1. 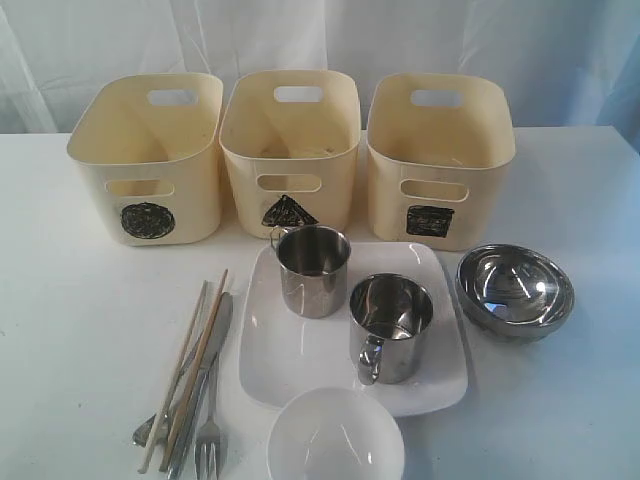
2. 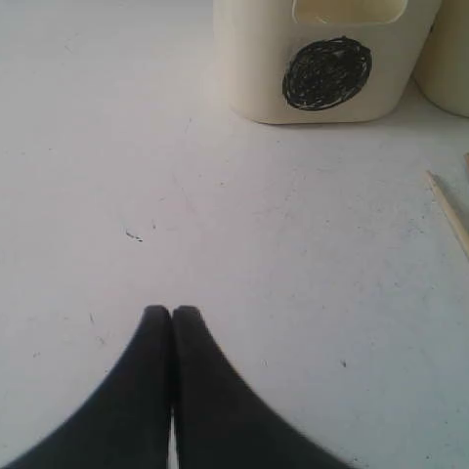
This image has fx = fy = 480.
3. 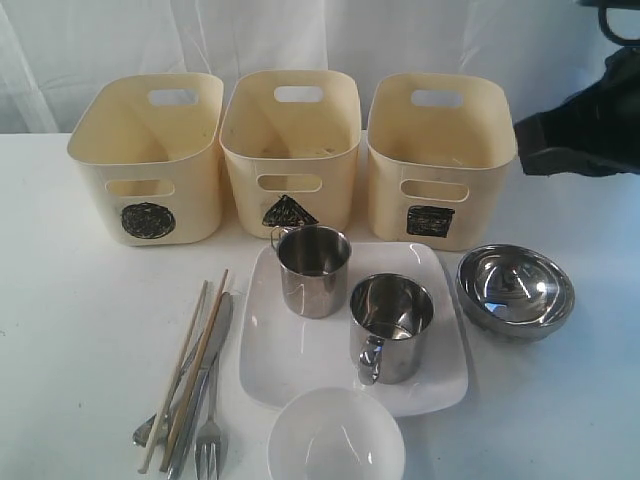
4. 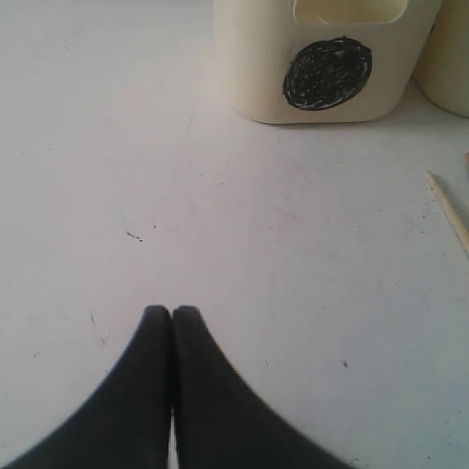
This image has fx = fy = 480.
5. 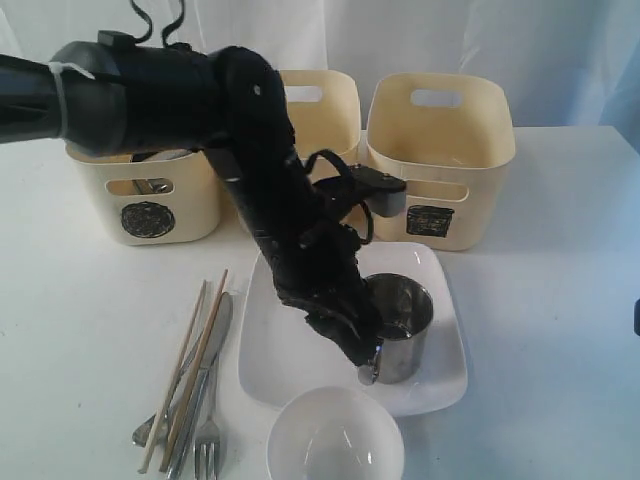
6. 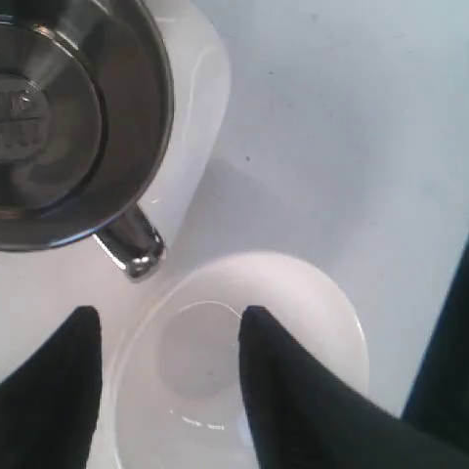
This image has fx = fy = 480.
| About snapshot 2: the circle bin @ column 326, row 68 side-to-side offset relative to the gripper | right: 12.4 cm |
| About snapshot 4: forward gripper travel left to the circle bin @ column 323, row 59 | 28.7 cm |
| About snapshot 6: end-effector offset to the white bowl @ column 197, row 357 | right: 1.5 cm; down: 8.0 cm; forward: 9.9 cm |
